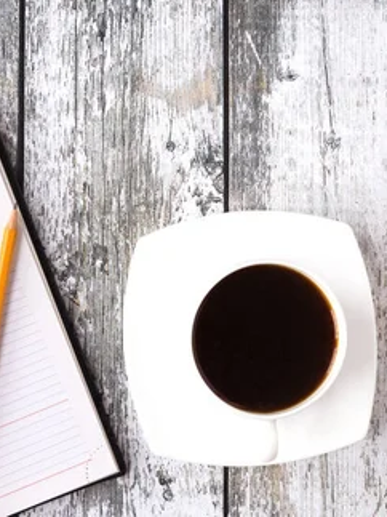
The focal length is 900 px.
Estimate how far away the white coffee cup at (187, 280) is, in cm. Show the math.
Opposite edges: (249, 210), (249, 467)
True size: about 17.0 cm
Apparent size = 467 - 210 = 257 px
Distance from the camera = focal length * true size / apparent size = 900 * 17.0 / 257 = 59.5 cm
